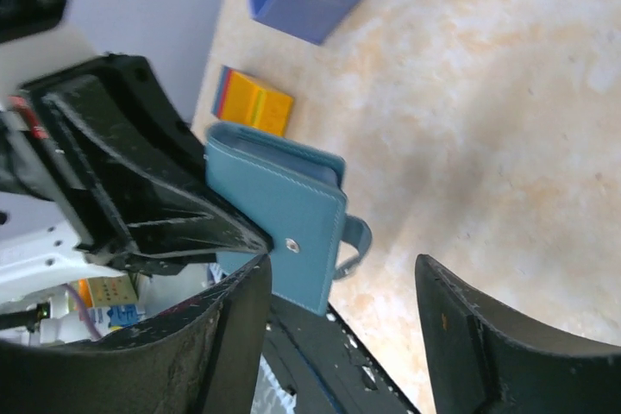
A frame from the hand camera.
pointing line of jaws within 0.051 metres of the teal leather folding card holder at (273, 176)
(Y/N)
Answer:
Y
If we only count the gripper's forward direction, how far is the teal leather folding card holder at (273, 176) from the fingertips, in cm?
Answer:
around 4.5 centimetres
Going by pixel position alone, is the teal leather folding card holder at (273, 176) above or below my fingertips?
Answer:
above
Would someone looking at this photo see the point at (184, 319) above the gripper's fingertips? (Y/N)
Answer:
N
